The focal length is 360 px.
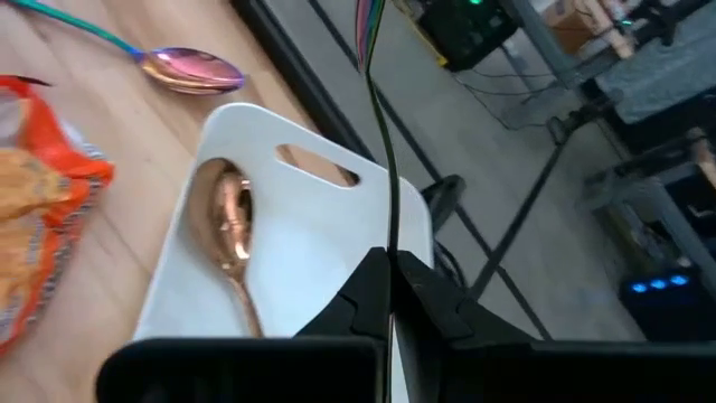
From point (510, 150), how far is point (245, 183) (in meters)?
2.740

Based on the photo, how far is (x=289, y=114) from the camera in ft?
1.008

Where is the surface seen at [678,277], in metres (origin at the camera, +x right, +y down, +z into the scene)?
(2.286, 0.531, 2.570)

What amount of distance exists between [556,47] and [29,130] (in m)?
2.777

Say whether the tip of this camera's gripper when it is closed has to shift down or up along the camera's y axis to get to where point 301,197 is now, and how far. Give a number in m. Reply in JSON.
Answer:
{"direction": "up", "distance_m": 0.022}

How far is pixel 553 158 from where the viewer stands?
3125mm

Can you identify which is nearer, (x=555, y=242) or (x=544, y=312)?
(x=544, y=312)

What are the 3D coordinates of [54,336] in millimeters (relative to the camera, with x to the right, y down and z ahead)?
(-139, 61, 164)

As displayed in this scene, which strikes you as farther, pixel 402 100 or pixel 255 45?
pixel 402 100

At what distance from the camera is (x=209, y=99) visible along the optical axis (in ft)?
0.871

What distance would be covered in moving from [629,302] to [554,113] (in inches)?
65.22

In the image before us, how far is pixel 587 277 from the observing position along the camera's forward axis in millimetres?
2595

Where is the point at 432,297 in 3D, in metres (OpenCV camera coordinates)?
(0.015, 0.019, 0.073)

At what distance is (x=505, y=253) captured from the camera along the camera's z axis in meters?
2.046

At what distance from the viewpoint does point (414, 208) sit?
0.732 feet

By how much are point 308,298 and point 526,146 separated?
2.989 meters

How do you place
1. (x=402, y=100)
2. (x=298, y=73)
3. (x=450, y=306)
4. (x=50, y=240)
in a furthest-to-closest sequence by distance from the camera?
(x=402, y=100) > (x=298, y=73) > (x=50, y=240) > (x=450, y=306)

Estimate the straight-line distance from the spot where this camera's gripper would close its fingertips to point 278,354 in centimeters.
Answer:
7.7

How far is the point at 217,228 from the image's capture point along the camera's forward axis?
0.199 m

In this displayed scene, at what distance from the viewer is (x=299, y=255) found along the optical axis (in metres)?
0.255

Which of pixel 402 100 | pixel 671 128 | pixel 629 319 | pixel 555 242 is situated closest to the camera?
pixel 402 100

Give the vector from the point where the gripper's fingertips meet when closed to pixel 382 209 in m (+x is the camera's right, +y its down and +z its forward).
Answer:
(0.004, -0.014, 0.120)

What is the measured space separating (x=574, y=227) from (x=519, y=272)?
3.508 ft

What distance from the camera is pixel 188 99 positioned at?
0.255 m

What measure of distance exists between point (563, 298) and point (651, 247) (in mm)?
1305

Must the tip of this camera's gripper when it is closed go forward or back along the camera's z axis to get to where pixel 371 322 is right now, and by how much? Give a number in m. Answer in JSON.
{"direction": "back", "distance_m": 0.047}

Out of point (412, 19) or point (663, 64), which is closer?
point (412, 19)
